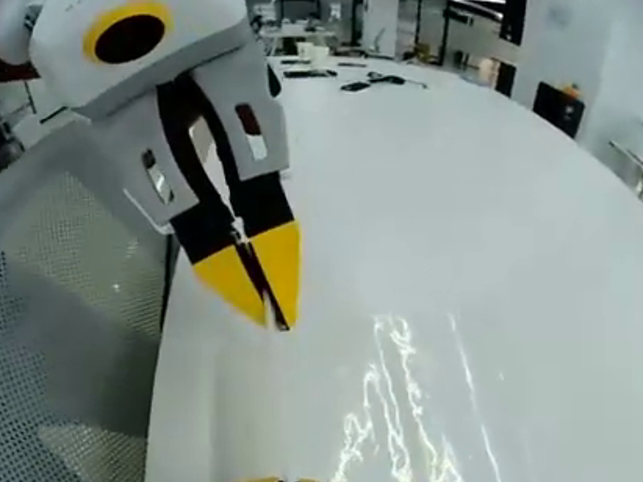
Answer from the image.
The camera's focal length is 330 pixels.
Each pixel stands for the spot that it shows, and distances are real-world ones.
distance pixel (537, 233) and pixel (135, 165)
Reply in plain English. approx 44.3 centimetres
Of pixel (537, 233) and pixel (165, 268), which has the smaller depth? Reply in plain English. Going with pixel (165, 268).
For pixel (135, 165) and pixel (380, 246), which is farther from the camera? Reply in plain English. Pixel (380, 246) sits farther back.
How much distance separates the camera from pixel (140, 177)? Reply in plain English. 12.6 centimetres, roughly.
distance from camera to pixel (540, 404)? Reply in plain English. 19.4 centimetres or so.
Report the depth value at pixel (227, 315). Reply in plain English. I'd say 23.7 centimetres.
